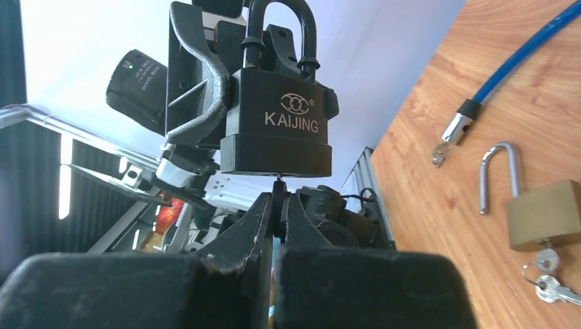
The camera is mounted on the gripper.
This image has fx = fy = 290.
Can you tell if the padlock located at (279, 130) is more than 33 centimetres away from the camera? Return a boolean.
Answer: False
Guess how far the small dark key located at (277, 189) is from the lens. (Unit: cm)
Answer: About 13.9 centimetres
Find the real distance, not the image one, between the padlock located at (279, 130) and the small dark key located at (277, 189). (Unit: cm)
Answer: About 2.8 centimetres
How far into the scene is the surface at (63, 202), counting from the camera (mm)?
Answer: About 3532 millimetres
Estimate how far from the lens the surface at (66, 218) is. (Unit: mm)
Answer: About 3632 millimetres
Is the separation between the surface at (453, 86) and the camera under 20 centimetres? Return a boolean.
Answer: False
